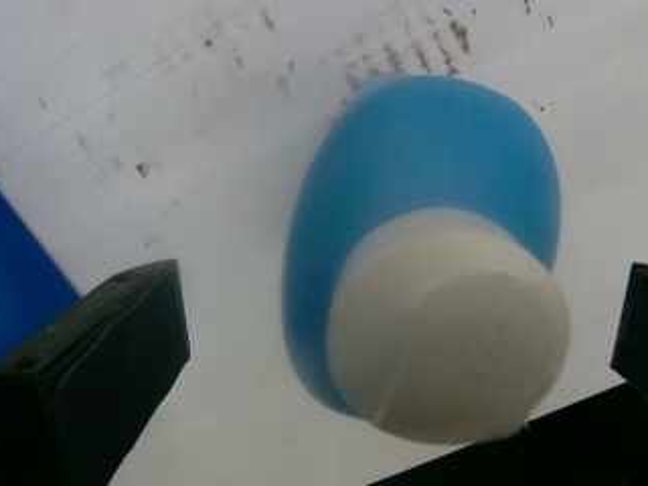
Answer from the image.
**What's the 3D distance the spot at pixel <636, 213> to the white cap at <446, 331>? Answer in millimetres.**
247 millimeters

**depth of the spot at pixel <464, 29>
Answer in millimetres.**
211 millimeters

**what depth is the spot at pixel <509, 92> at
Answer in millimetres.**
219 millimeters

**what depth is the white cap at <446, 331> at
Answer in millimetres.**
48 millimeters

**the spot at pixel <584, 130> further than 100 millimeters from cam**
yes

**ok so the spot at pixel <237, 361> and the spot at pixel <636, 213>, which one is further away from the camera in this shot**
the spot at pixel <237, 361>

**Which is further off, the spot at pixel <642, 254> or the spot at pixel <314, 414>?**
the spot at pixel <314, 414>

